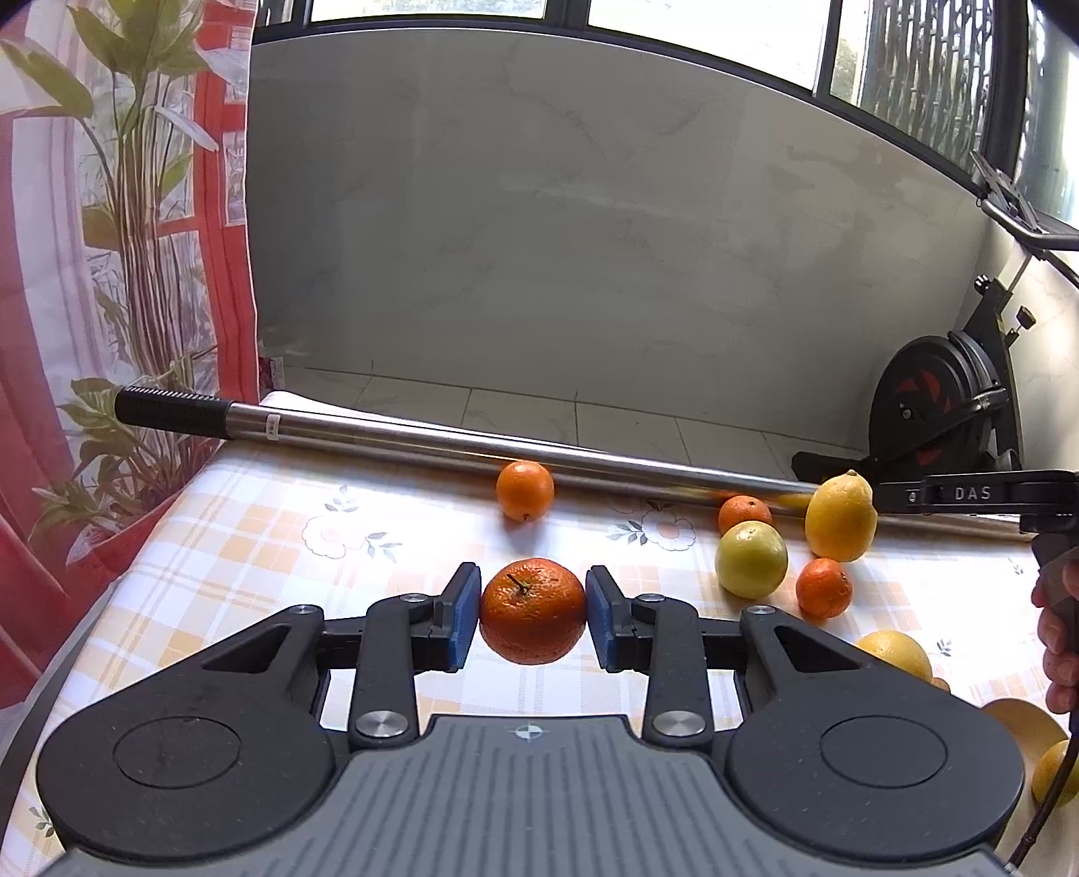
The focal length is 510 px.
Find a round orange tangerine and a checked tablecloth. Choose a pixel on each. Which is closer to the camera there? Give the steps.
Round orange tangerine: at (533, 611), depth ~ 12.7 cm
Checked tablecloth: at (256, 540), depth ~ 26.7 cm
Depths: 12.7 < 26.7
Closer: round orange tangerine
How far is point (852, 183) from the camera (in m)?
1.000
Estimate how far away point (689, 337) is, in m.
1.311
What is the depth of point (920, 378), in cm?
105.3
